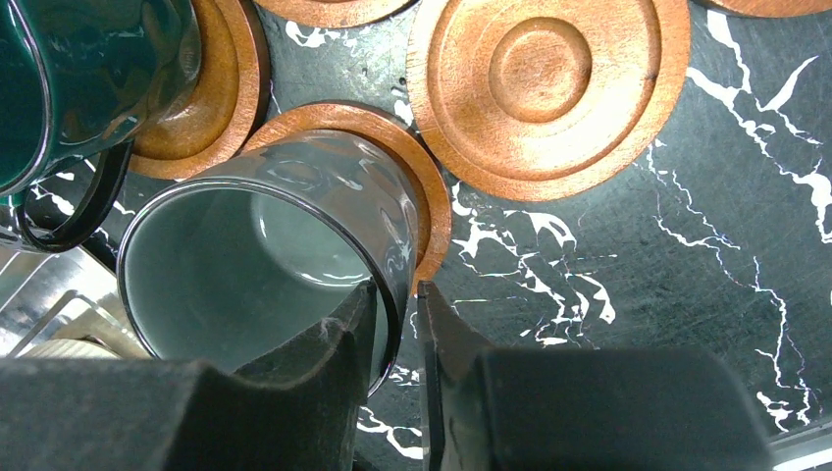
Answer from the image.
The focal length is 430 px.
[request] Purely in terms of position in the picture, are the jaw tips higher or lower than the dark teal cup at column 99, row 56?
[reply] Lower.
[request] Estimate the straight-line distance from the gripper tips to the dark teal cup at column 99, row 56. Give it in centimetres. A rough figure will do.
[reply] Roughly 11 centimetres.
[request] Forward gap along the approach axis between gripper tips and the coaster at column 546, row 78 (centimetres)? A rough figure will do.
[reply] Roughly 8 centimetres.
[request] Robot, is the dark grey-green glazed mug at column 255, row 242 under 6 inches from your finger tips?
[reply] Yes.
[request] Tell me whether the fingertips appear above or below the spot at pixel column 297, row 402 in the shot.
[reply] Above.
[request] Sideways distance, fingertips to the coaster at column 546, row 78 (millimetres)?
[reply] Right: 63 millimetres.
